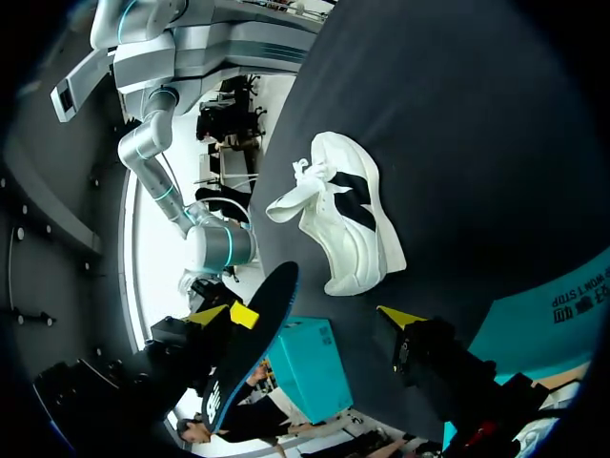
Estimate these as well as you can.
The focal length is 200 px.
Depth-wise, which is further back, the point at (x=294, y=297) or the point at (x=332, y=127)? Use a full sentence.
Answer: As for the point at (x=294, y=297) and the point at (x=332, y=127), the farther away is the point at (x=332, y=127).
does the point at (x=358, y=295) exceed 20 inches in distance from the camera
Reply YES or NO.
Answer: NO.
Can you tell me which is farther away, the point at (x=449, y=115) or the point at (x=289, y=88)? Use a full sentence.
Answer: Seen from the camera, of the point at (x=449, y=115) and the point at (x=289, y=88) the further one is the point at (x=289, y=88).
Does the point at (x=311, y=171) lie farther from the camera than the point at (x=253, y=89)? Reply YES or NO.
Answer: NO.
